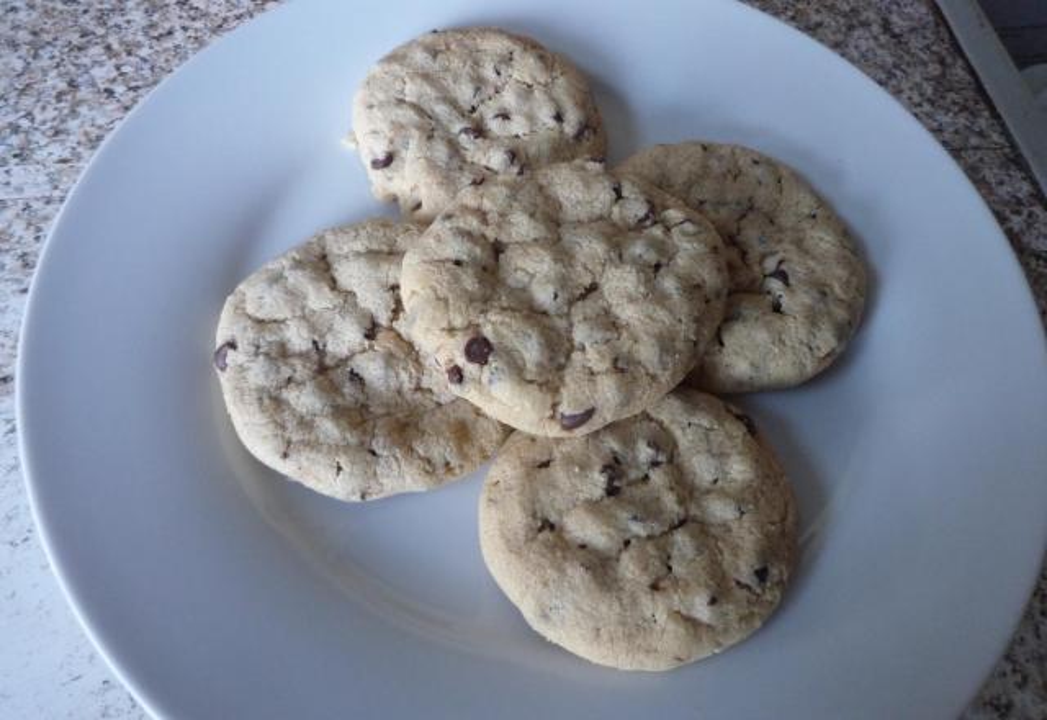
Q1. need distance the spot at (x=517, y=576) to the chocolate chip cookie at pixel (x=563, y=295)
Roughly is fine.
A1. ~7 centimetres

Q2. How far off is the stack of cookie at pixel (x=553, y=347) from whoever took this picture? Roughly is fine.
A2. ~33 centimetres

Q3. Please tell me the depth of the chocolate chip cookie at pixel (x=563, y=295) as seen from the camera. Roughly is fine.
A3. ~34 centimetres

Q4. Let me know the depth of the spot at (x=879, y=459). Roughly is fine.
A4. ~36 centimetres

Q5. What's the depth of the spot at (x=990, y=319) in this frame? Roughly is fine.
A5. ~37 centimetres

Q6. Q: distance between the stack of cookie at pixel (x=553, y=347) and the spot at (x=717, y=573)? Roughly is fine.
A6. ~7 centimetres

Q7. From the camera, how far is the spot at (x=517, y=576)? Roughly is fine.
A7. ~33 centimetres

